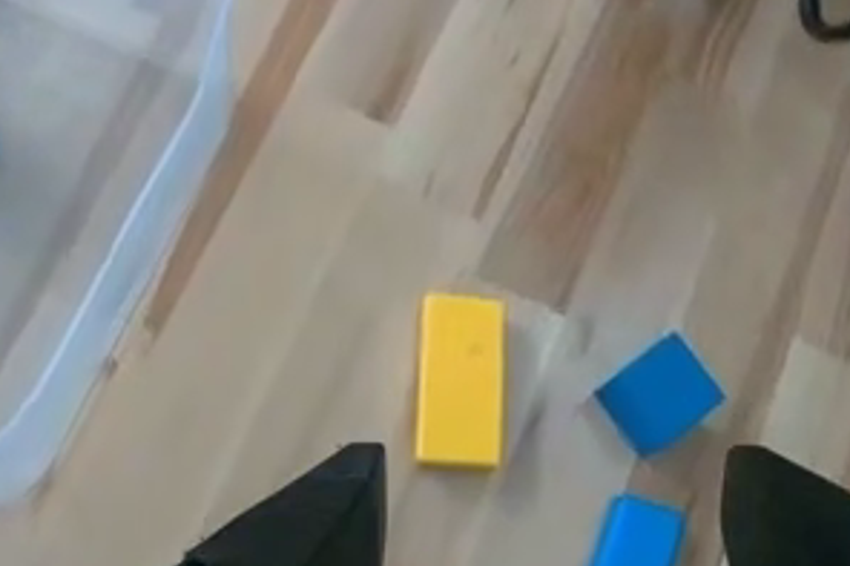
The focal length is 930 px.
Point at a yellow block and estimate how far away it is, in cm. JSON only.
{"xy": [463, 320], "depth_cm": 33.7}
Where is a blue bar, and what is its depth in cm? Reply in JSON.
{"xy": [641, 532], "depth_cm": 32.6}
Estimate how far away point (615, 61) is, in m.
0.391
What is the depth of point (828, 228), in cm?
38.6
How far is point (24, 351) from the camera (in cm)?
32.4
